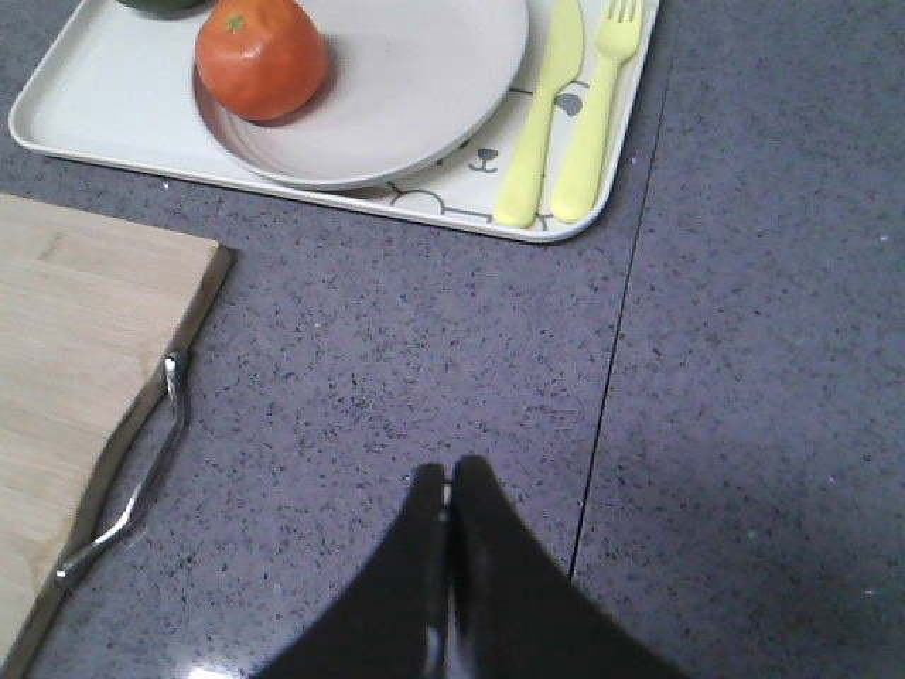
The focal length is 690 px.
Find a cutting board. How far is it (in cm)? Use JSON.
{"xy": [102, 293], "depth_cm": 37.3}
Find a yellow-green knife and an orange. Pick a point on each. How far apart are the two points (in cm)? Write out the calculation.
Yellow-green knife: pixel (563, 55), depth ≈ 40.5 cm
Orange: pixel (262, 57), depth ≈ 37.6 cm
Offset across the image ≈ 16.7 cm
Depth offset = 40.5 - 37.6 = 2.9 cm
Straight-line distance = √(offset across the image² + depth offset²) = √(16.7² + 2.9²) = 16.9 cm
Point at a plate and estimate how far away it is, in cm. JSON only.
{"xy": [422, 70], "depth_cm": 42.3}
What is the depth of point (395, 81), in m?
0.42
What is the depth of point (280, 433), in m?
0.34
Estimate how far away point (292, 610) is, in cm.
30.5
